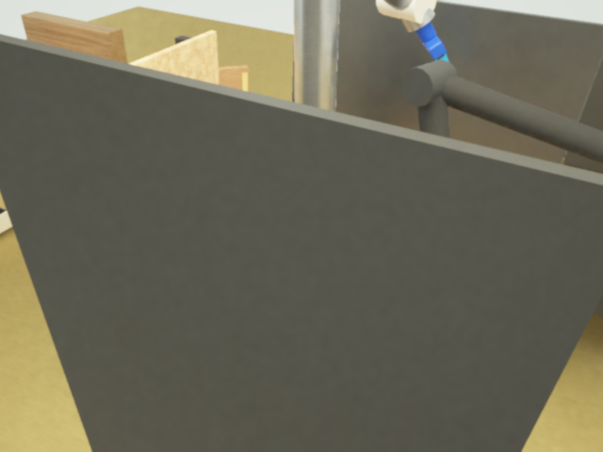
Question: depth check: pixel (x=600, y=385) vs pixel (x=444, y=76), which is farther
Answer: Pixel (x=600, y=385).

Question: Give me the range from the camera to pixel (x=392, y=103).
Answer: 157 centimetres.

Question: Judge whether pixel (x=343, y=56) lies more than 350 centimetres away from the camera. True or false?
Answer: False.

